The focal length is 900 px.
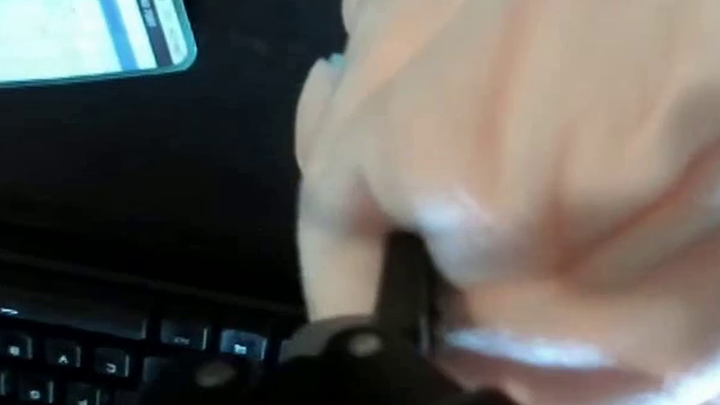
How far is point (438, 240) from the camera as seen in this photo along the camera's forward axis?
0.148 m

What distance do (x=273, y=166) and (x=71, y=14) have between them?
0.304ft

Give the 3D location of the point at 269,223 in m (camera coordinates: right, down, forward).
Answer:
(-0.037, 0.009, 0.383)

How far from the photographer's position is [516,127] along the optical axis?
141 millimetres

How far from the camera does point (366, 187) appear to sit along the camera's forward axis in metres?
0.154

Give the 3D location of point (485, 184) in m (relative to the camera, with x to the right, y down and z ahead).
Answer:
(0.020, -0.003, 0.142)

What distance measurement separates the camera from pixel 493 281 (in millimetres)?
149

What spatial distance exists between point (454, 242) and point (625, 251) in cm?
2.8

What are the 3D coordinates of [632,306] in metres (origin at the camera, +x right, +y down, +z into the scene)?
(0.045, 0.017, 0.142)

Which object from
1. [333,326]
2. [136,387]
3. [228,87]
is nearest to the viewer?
[333,326]

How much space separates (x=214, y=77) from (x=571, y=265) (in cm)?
23.7

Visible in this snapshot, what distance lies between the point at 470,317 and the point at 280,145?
0.225 m

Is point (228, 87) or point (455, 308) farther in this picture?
point (228, 87)

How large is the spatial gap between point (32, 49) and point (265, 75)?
84 mm

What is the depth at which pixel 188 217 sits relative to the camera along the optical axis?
38.5 centimetres

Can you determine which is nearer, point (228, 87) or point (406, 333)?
point (406, 333)

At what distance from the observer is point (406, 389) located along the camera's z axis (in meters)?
0.109

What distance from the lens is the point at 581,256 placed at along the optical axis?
144 mm

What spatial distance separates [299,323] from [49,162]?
119 mm

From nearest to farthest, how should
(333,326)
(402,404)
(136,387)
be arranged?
(402,404) → (333,326) → (136,387)

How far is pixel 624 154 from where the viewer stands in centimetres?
13.6

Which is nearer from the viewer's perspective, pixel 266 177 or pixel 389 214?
pixel 389 214

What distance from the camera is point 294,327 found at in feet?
1.217
